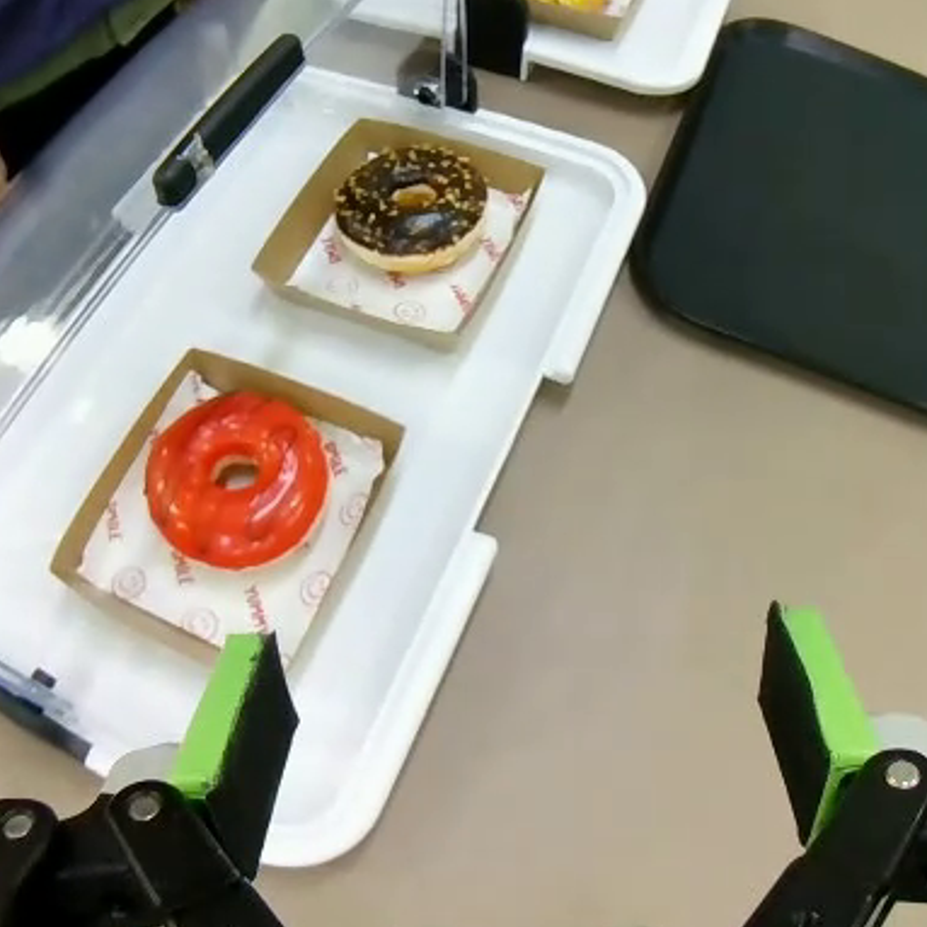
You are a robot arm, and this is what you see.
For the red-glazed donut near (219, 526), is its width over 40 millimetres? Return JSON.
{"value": true}
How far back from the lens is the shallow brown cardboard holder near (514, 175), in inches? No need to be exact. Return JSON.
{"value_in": 22}
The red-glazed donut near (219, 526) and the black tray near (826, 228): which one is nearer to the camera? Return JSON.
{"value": "red-glazed donut"}
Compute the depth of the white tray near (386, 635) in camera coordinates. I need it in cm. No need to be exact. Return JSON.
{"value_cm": 40}
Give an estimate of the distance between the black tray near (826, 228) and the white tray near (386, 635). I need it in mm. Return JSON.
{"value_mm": 393}
